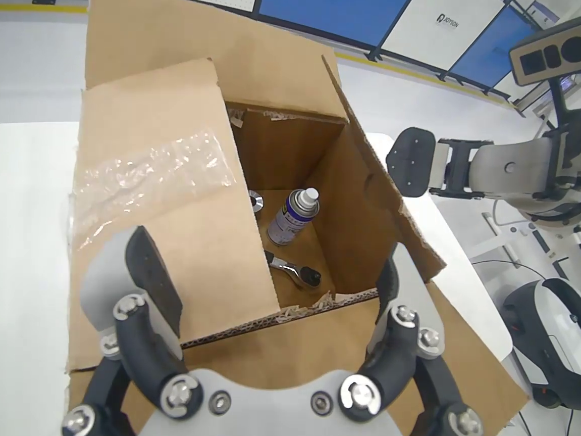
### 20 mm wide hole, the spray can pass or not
nope

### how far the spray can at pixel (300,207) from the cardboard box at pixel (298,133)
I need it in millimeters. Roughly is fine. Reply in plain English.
A string stretched from the spray can at pixel (300,207) to the cardboard box at pixel (298,133) would measure 101 mm.

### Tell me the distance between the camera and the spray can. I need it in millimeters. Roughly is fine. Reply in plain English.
The spray can sits 302 mm from the camera.

